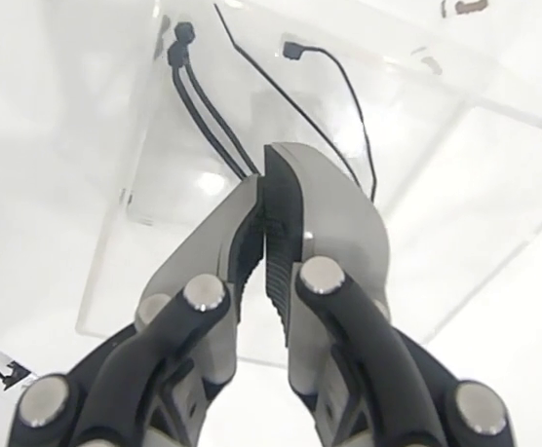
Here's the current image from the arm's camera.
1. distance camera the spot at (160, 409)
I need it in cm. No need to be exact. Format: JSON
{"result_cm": 7}
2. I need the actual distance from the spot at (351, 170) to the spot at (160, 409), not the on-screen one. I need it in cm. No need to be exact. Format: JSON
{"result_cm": 9}
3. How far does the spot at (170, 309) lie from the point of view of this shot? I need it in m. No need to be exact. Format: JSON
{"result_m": 0.08}
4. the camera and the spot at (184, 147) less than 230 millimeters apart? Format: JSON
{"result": true}
